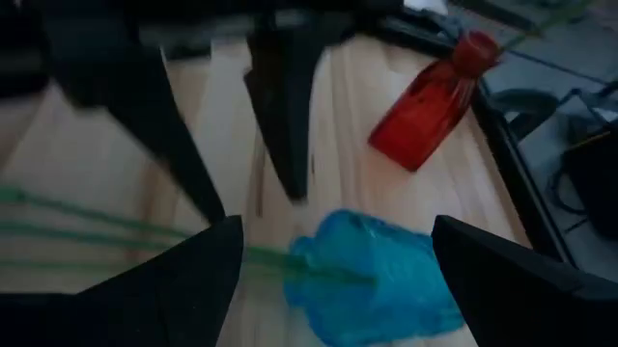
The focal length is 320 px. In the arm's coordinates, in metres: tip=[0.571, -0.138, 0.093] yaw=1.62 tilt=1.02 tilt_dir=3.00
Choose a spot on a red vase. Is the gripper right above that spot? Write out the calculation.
Red vase: pixel (423, 116)
Going straight down, the gripper lands at: (285, 293)
Error right in the picture ~ 0.091 m
Error up in the picture ~ 0.130 m
Picture right, in the arm's axes = (cos(yaw), sin(yaw)) = (cos(1.62), sin(1.62)) = (-0.049, 0.999)
Picture up, in the arm's axes = (-sin(yaw), cos(yaw)) = (-0.999, -0.049)
Move = error right * picture right + error up * picture up = 0.091 * (-0.049, 0.999) + 0.130 * (-0.999, -0.049) = (-0.134, 0.085) m
New position = tip + move = (0.571, -0.138) + (-0.134, 0.085) = (0.437, -0.053) m
Length of the move = sqrt((-0.134)**2 + 0.085**2) = 0.159 m
Lined up (within 0.02 m)? 0.159 >= 0.02, so no
